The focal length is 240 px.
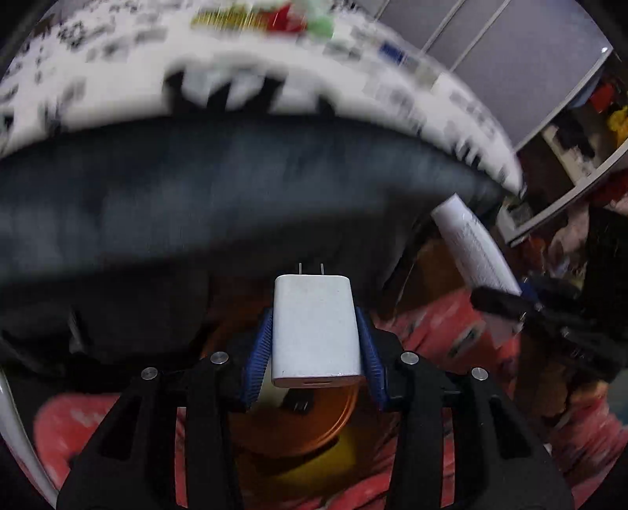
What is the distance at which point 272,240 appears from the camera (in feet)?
0.496

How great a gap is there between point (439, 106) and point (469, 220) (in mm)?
219

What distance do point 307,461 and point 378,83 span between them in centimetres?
55.6

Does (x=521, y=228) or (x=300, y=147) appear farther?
(x=521, y=228)

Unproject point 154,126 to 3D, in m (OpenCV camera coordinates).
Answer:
(-0.088, -0.070, 0.095)

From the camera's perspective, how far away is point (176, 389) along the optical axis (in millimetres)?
62

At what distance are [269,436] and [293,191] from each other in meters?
0.368

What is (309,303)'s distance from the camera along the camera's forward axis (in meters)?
0.109

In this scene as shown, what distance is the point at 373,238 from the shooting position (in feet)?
0.748

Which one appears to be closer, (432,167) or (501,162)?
(432,167)

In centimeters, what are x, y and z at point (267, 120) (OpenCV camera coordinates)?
(-2.8, -7.9, 12.3)

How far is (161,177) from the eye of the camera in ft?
0.328

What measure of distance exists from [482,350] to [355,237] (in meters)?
0.222

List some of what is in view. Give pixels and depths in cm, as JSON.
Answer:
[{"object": "white charger", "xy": [316, 334], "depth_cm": 10.0}, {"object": "orange bin", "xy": [314, 424], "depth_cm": 33.7}]

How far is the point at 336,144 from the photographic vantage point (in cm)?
14.3

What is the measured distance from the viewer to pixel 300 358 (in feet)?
0.304

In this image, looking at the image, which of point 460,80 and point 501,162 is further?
point 460,80

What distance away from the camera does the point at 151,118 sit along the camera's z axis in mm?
94
